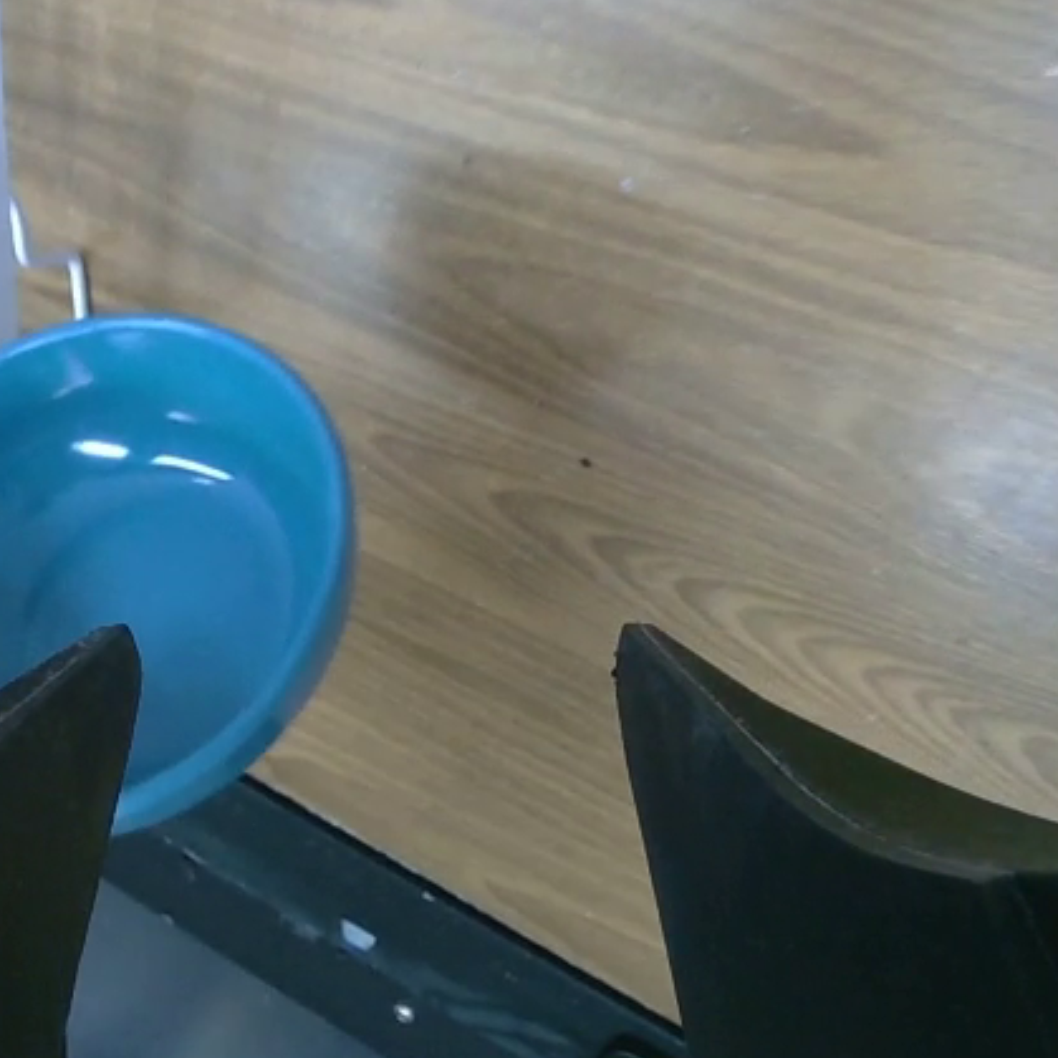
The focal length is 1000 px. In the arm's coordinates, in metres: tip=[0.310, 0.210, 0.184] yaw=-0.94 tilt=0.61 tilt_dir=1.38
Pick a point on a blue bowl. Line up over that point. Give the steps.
Blue bowl: pixel (122, 470)
Going straight down, the gripper lands at: (637, 358)
Gap right in the image ≈ -0.101 m
Gap up in the image ≈ -0.011 m
Image right, in the arm's axes = (cos(yaw), sin(yaw)) = (cos(-0.94), sin(-0.94)) = (0.590, -0.808)
Image up, in the arm's axes = (-sin(yaw), cos(yaw)) = (0.808, 0.590)
Move = gap right * image right + gap up * image up = -0.101 * (0.590, -0.808) + (-0.011) * (0.808, 0.590) = (-0.068, 0.075) m
New position = tip + move = (0.310, 0.210) + (-0.068, 0.075) = (0.242, 0.285) m
Length of the move = sqrt((-0.068)^2 + 0.075^2) = 0.101 m
Already lined up (within 0.02 m)? 0.101 >= 0.02, so no
